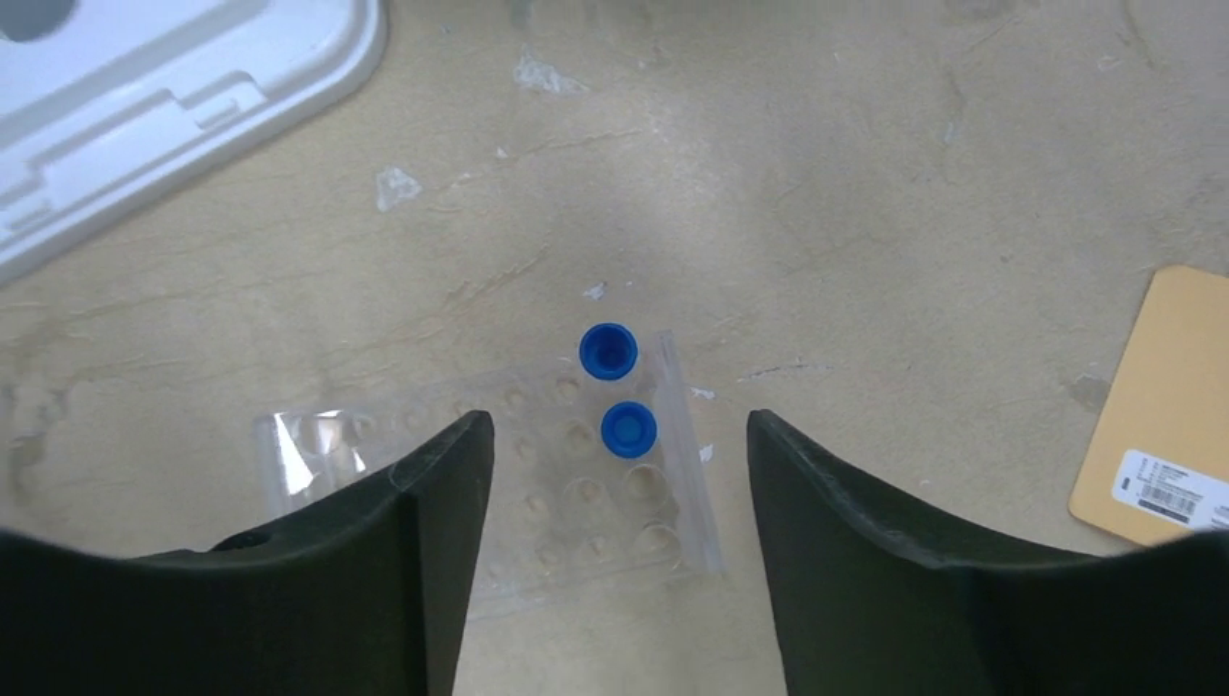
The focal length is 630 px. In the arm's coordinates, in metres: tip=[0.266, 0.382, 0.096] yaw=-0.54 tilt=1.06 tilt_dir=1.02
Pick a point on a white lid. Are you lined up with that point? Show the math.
White lid: pixel (160, 83)
Where the gripper would land if it went straight down: (619, 423)
Gap right in the picture ≈ -0.165 m
Gap up in the picture ≈ 0.125 m
Picture right, in the arm's axes = (cos(yaw), sin(yaw)) = (cos(-0.54), sin(-0.54)) = (0.858, -0.514)
Picture up, in the arm's axes = (-sin(yaw), cos(yaw)) = (0.514, 0.858)
Move = gap right * picture right + gap up * picture up = -0.165 * (0.858, -0.514) + 0.125 * (0.514, 0.858) = (-0.077, 0.192) m
Target = tip + move = (0.266, 0.382) + (-0.077, 0.192) = (0.189, 0.574) m
Distance to move = sqrt((-0.077)^2 + 0.192^2) = 0.207 m
Lined up (within 0.02 m)? 0.207 >= 0.02, so no
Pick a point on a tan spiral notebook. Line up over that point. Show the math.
Tan spiral notebook: pixel (1150, 493)
Where the gripper would land if it went straight down: (619, 423)
Gap right in the picture ≈ 0.190 m
Gap up in the picture ≈ -0.023 m
Picture right, in the arm's axes = (cos(yaw), sin(yaw)) = (cos(-0.54), sin(-0.54)) = (0.858, -0.514)
Picture up, in the arm's axes = (-sin(yaw), cos(yaw)) = (0.514, 0.858)
Move = gap right * picture right + gap up * picture up = 0.190 * (0.858, -0.514) + (-0.023) * (0.514, 0.858) = (0.151, -0.117) m
Target = tip + move = (0.266, 0.382) + (0.151, -0.117) = (0.417, 0.265) m
Distance to move = sqrt(0.151^2 + (-0.117)^2) = 0.191 m
Lined up before the move (within 0.02 m)? 0.191 >= 0.02, so no
